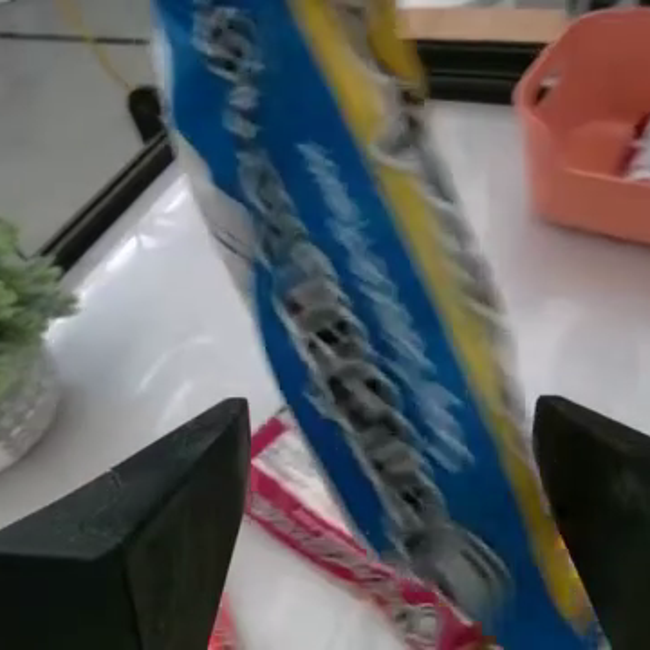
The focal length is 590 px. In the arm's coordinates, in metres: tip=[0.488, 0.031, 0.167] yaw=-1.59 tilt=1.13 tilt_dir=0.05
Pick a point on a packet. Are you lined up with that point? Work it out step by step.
Packet: at (291, 80)
Where the gripper would land if lowered straight down: (397, 431)
Offset right in the picture ≈ -0.008 m
Offset up in the picture ≈ 0.011 m
Picture right, in the arm's axes = (cos(yaw), sin(yaw)) = (cos(-1.59), sin(-1.59)) = (-0.019, -1.000)
Picture up, in the arm's axes = (-sin(yaw), cos(yaw)) = (1.000, -0.019)
Move = offset right × picture right + offset up × picture up = -0.008 × (-0.019, -1.000) + 0.011 × (1.000, -0.019) = (0.011, 0.008) m
New position = tip + move = (0.488, 0.031) + (0.011, 0.008) = (0.499, 0.039) m
Distance to move = √(0.011² + 0.008²) = 0.014 m
Lined up (within 0.02 m)? 0.014 < 0.02, so yes
